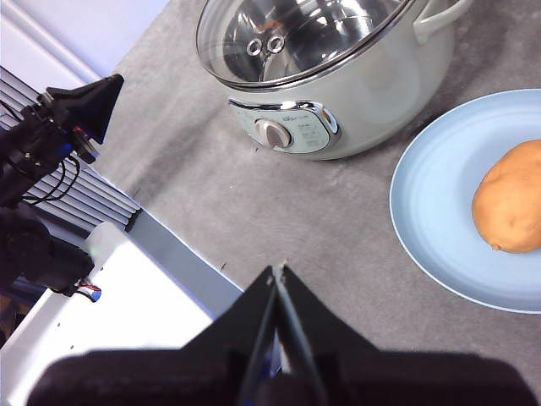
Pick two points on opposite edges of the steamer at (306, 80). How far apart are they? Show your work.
True size: about 21.8 cm
Edge pixels: (217, 80), (442, 80)
Size in pixels = 442 - 217 = 225 px
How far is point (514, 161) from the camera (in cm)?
28.8
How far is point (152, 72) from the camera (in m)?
0.716
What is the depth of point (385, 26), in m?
0.299
